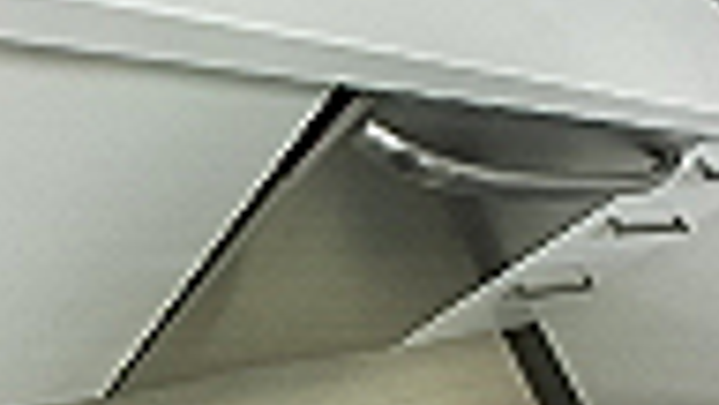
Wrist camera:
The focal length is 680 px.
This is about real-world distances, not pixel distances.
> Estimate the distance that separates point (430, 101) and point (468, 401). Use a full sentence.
From point (430, 101) to point (468, 401) it is 1190 mm.
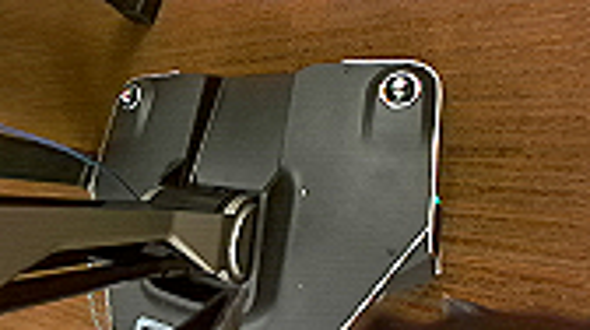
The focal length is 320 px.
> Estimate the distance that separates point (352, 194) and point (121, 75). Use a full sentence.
From point (352, 194) to point (121, 75) it is 926 mm.
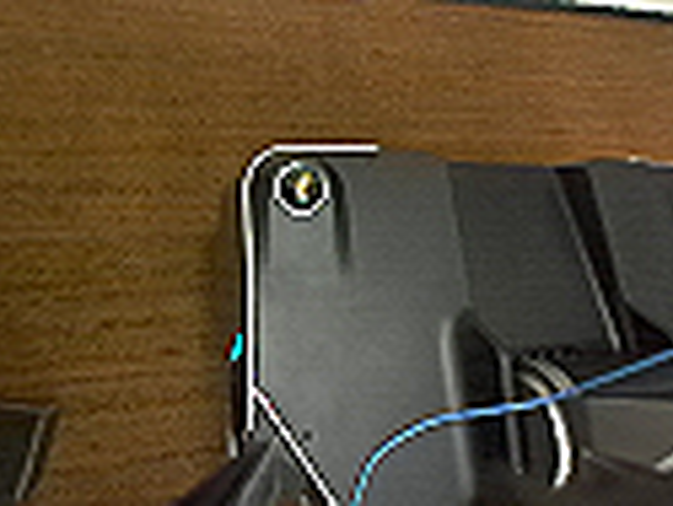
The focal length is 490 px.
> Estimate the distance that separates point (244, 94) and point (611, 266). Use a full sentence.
From point (244, 94) to point (611, 266) it is 598 mm.
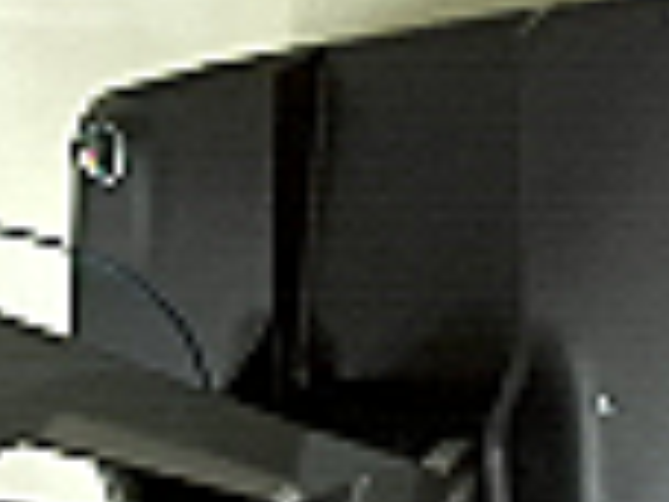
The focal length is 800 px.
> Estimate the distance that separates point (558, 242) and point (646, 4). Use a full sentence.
From point (558, 242) to point (646, 4) it is 134 mm.
